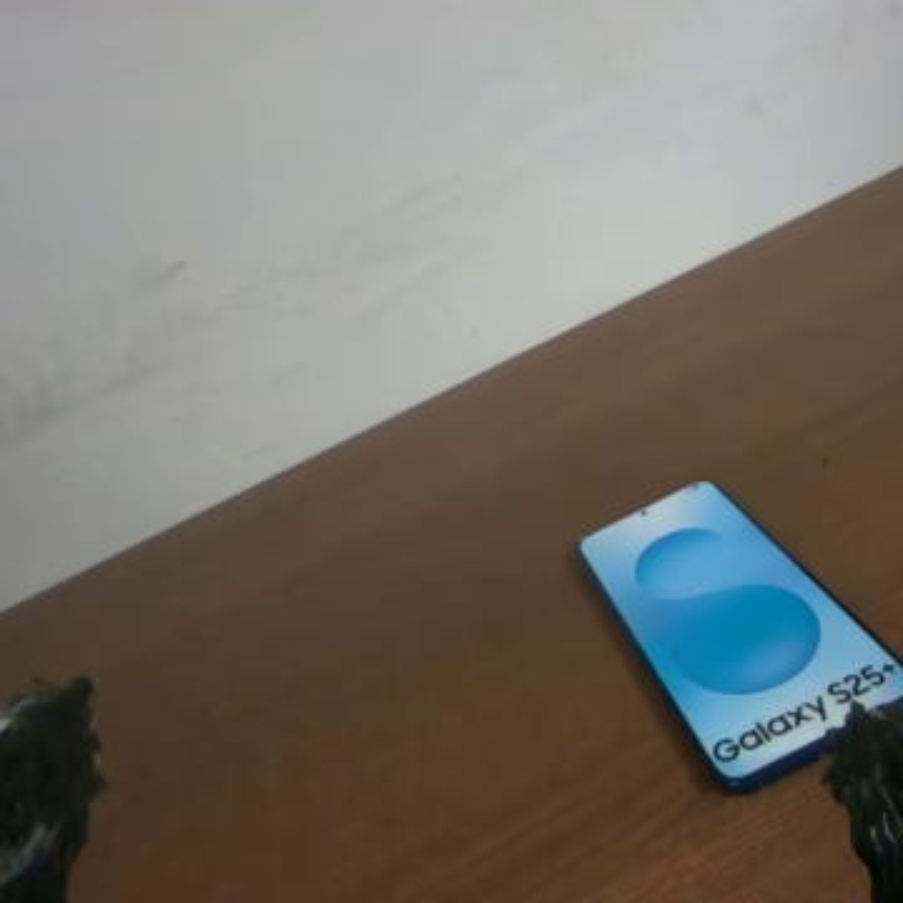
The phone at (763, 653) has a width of 2.9 in.
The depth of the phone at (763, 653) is 12.0 in.
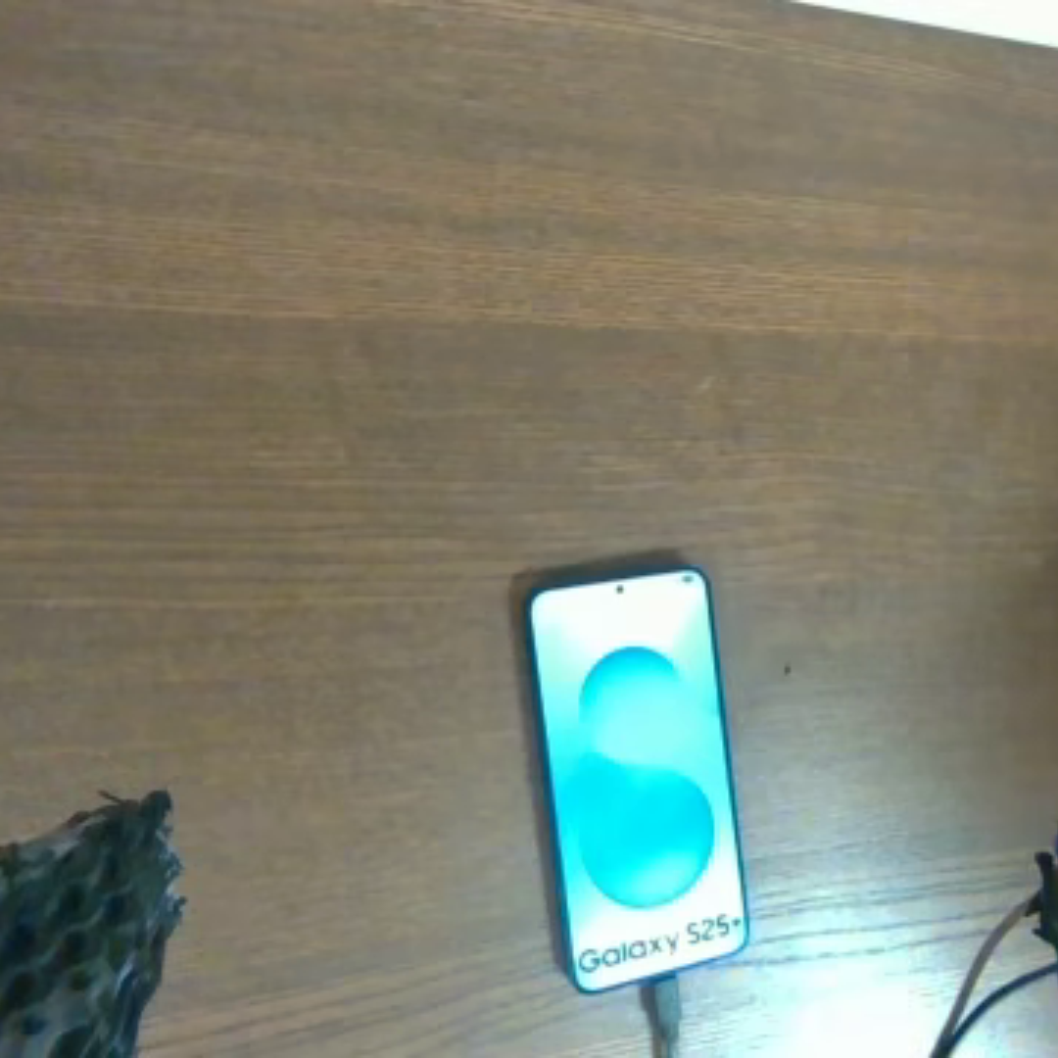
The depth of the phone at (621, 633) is 14.6 in.
